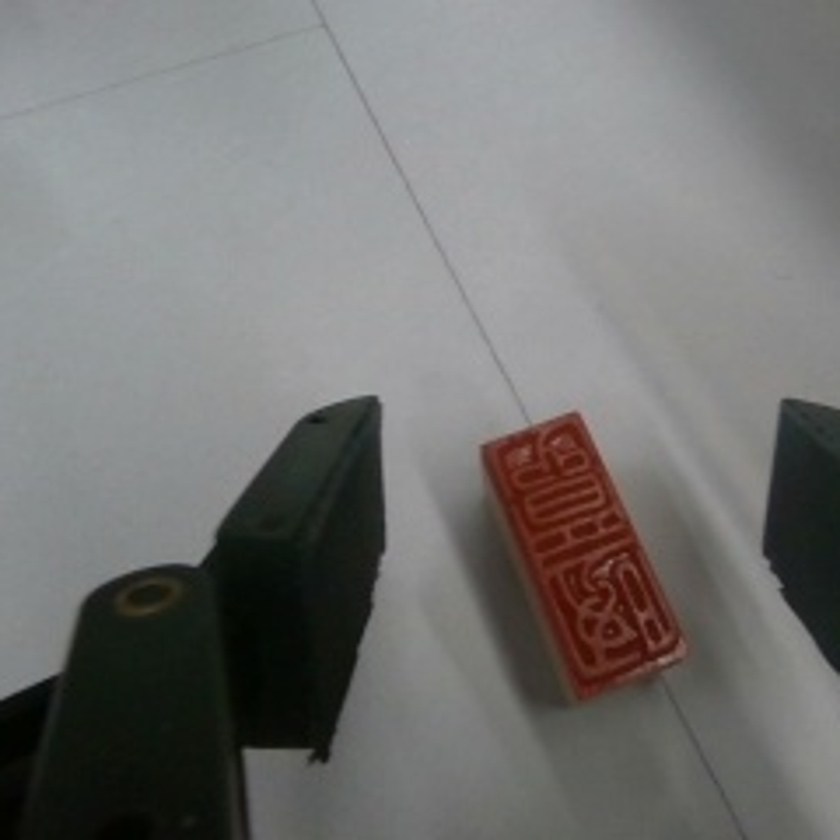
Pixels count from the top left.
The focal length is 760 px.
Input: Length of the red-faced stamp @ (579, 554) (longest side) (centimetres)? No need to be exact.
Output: roughly 3 cm
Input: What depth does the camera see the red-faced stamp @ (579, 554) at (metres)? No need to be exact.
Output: roughly 0.10 m
